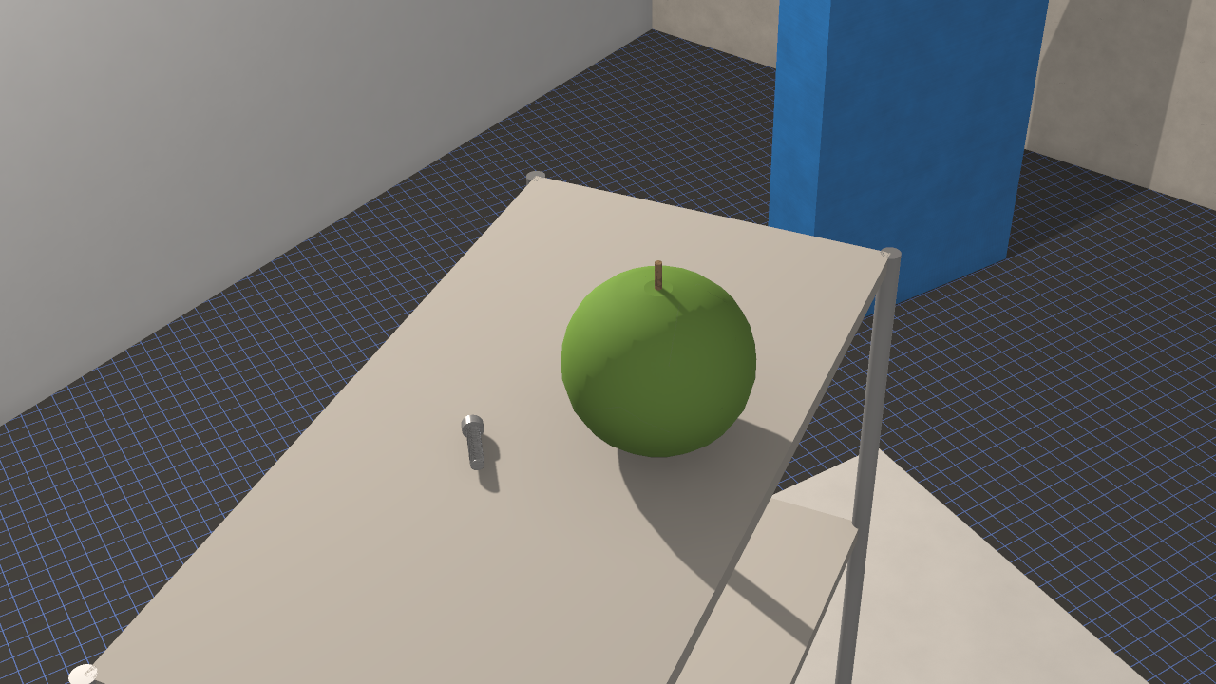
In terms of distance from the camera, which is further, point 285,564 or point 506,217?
point 506,217

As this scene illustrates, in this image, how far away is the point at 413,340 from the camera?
1.896 ft

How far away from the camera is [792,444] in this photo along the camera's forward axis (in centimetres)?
52.9

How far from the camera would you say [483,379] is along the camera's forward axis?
1.832 feet

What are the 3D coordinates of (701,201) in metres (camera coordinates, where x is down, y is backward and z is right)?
(-0.315, -3.412, 0.211)

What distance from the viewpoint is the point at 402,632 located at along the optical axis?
0.46 meters

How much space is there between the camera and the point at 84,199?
2.81m

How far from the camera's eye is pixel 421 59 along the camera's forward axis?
3.41 meters

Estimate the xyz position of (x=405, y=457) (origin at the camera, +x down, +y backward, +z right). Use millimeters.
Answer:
(40, -525, -70)

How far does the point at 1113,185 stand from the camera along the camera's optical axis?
342.7 cm

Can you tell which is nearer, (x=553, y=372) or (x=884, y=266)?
(x=553, y=372)

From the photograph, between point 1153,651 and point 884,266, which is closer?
point 884,266

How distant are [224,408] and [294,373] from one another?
0.506ft

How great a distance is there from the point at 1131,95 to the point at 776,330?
3.00m

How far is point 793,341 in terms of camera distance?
1.878 feet

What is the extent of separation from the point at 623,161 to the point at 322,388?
1.01 meters

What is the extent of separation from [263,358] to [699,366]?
8.547 ft
